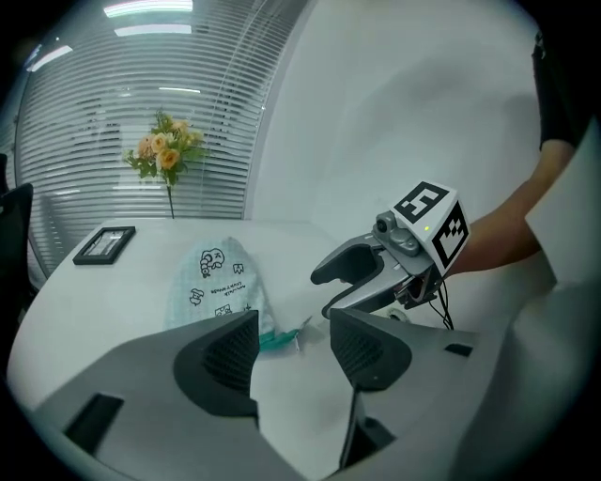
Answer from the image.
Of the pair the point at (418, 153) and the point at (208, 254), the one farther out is the point at (418, 153).
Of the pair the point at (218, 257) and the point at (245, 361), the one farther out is the point at (218, 257).
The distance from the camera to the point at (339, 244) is 21 in.
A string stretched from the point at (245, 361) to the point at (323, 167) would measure 26 in.
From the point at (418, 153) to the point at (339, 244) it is 15 in.
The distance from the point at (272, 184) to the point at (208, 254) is 16 in.
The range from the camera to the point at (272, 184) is 21 in.
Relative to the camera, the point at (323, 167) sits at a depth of 23 in.
